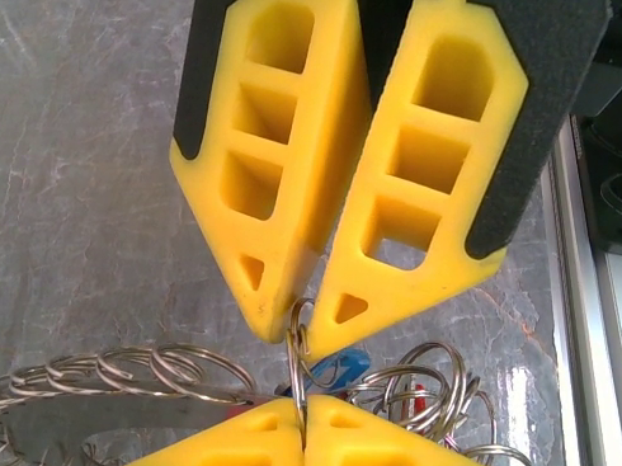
Prompt: How far off is point <576, 151> from whoever took this picture? (in inches) Leave out the unit.
Response: 14.2

Prompt: What depth does the camera see point <112, 179> at? (in inches) Leave out the unit.
Response: 13.4

Prompt: Along the viewing direction, how far away is point <579, 37>? (in inches) Leave out the unit.
Response: 2.7

Prompt: Give the depth of point <156, 230> relative to the camera. (in inches) Leave out the unit.
Response: 12.4

